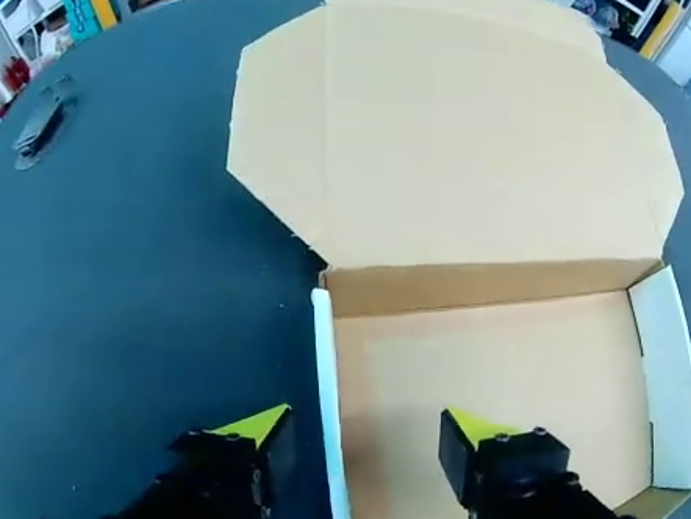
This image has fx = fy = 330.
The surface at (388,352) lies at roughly 13.8 cm from the camera.
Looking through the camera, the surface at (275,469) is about 8.3 cm away.
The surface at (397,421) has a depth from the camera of 12.7 cm.
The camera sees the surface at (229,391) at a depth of 13.3 cm.
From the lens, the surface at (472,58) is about 12.3 cm away.
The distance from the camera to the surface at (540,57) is 12.7 cm.
